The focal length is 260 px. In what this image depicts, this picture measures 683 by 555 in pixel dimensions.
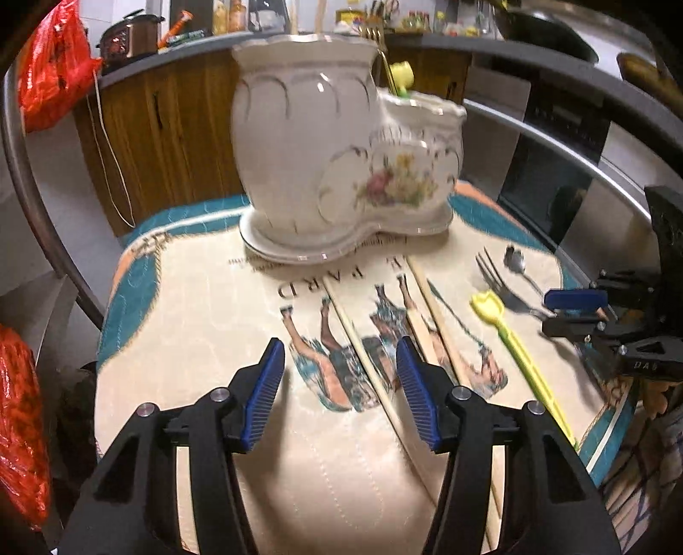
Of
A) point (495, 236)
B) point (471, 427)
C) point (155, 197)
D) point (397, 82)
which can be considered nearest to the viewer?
point (471, 427)

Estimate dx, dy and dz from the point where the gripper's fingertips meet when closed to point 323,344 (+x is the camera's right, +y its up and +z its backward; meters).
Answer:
(-0.008, -0.003, -0.018)

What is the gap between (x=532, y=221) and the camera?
448 mm

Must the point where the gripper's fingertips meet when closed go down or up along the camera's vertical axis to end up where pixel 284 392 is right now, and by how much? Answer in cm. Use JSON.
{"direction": "down", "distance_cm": 2.4}

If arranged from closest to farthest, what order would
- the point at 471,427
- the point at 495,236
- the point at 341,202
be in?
the point at 471,427 → the point at 341,202 → the point at 495,236

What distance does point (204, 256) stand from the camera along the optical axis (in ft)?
0.624

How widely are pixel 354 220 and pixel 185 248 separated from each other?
0.140m

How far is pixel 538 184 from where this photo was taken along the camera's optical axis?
0.399m

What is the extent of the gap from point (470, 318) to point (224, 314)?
166 millimetres

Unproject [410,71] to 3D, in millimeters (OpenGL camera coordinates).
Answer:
(63, 182, -169)

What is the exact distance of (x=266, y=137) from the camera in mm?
115

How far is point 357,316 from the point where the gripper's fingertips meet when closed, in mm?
36

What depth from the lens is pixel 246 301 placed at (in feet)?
0.545

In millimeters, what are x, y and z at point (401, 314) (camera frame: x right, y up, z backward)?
(41, -22, -166)

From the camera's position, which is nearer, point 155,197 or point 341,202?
point 341,202

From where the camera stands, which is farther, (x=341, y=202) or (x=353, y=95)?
(x=341, y=202)

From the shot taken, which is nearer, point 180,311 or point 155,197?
point 180,311

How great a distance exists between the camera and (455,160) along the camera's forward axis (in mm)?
160

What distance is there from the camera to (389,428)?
0.377 feet

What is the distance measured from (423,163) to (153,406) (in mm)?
190

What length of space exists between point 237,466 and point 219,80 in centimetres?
101.5

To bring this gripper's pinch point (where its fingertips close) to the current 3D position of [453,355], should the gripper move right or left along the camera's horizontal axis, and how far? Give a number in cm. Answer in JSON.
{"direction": "right", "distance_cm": 6.9}

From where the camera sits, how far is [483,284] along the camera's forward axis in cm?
19.1

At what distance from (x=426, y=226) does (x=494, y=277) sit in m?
0.075

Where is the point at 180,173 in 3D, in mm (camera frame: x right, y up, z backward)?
(-614, 417, -829)

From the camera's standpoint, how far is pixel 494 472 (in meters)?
0.091

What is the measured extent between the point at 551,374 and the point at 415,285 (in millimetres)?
126
